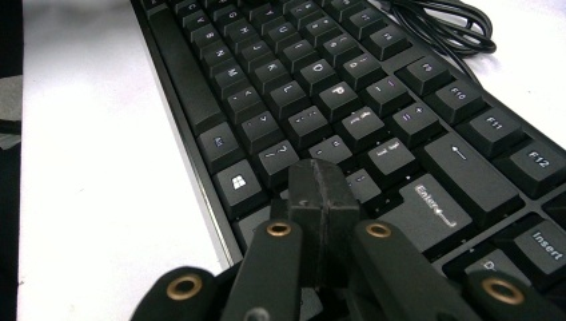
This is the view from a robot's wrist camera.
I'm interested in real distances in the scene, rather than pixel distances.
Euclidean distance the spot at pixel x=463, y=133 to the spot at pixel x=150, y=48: 18.2 cm
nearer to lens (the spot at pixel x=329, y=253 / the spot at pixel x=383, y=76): the spot at pixel x=329, y=253
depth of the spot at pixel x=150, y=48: 18.4 cm
